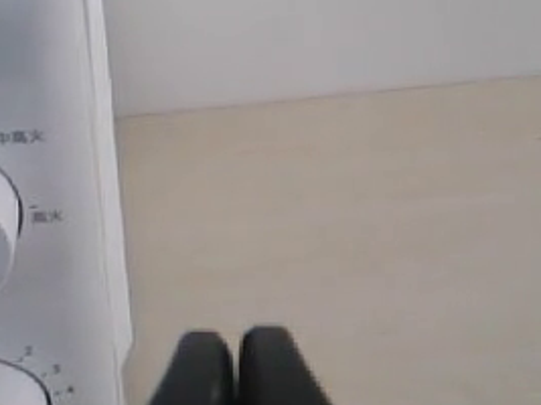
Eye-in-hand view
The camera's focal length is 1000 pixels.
[request] How far away from the viewer does the spot at column 359, row 288 sit? [centimetres] Use a full sentence.
[reply] From the look of it, the spot at column 359, row 288 is 53.5 cm from the camera.
[request] Nearer to camera: the spot at column 31, row 195, or the spot at column 308, row 19? Use a full sentence.
[reply] Between the spot at column 308, row 19 and the spot at column 31, row 195, the nearer to the camera turns out to be the spot at column 31, row 195.
[request] what depth is the spot at column 19, row 389 at
[centimetres] Use a full sentence.
[reply] From where the picture was taken, the spot at column 19, row 389 is about 30.0 cm away.
[request] Of the spot at column 185, row 25 and the spot at column 219, row 322, which sits deeper in the scene? Use a full sentence.
[reply] Comparing the spot at column 185, row 25 with the spot at column 219, row 322, the object at greater depth is the spot at column 185, row 25.
[request] Distance of the spot at column 475, row 110 from the lens? [centimetres] Use a full sentence.
[reply] The depth of the spot at column 475, row 110 is 68.7 cm.
[request] how far is it the spot at column 19, row 389 to the spot at column 31, row 195
[centimetres] Use a full sentence.
[reply] Going straight from the spot at column 19, row 389 to the spot at column 31, row 195 covers 6.8 cm.
